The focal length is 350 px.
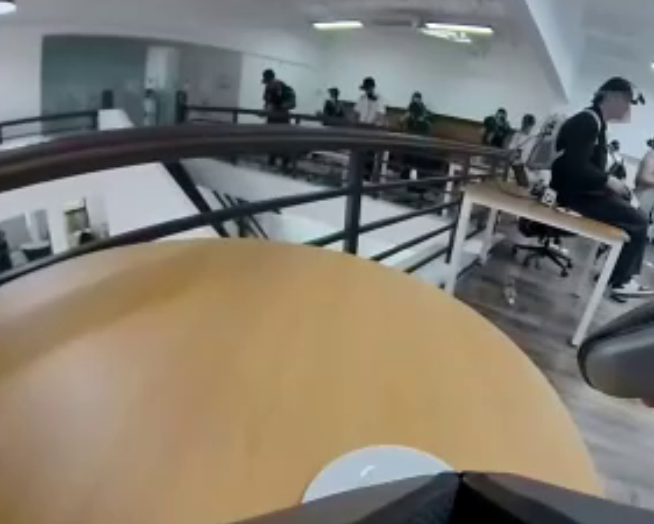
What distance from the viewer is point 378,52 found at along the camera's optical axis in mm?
6308

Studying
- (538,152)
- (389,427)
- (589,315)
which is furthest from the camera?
(538,152)

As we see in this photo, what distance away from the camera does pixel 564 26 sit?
3.207 metres

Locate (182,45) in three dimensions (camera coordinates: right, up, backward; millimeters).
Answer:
(-2853, 3926, -6304)

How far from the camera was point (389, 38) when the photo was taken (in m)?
6.144

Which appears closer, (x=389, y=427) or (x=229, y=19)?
(x=389, y=427)

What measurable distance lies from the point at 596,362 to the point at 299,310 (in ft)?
1.555

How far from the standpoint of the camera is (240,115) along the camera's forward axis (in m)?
6.599

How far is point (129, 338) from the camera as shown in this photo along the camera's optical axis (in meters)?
0.482

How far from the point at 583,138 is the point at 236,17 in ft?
23.875

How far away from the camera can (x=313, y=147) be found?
1181 mm

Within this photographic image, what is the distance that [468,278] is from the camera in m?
2.637

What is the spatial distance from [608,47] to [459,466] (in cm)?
717.4

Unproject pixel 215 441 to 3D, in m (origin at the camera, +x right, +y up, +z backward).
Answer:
(-0.118, -0.170, -0.334)

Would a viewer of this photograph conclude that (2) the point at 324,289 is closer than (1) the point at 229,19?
Yes

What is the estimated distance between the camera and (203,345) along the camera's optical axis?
1.554 feet

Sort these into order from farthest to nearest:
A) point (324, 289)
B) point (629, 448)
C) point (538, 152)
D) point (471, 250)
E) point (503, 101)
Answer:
point (503, 101) > point (471, 250) > point (538, 152) > point (629, 448) > point (324, 289)

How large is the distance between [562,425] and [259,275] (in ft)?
1.806

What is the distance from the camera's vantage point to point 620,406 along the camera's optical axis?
1.271m

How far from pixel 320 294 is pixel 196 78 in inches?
299.35

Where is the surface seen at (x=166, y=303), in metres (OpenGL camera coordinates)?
(-0.253, -0.061, -0.567)

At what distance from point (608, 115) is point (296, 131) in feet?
6.400

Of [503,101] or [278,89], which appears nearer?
[503,101]
